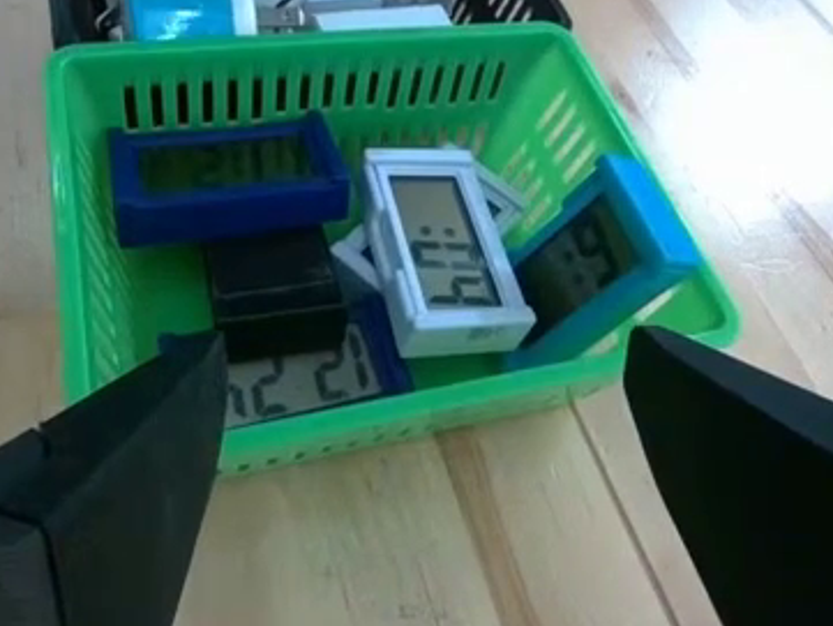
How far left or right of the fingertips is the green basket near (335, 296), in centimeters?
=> 2.1 cm to the left
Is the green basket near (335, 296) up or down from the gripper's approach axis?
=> down
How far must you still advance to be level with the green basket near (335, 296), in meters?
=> 0.080 m
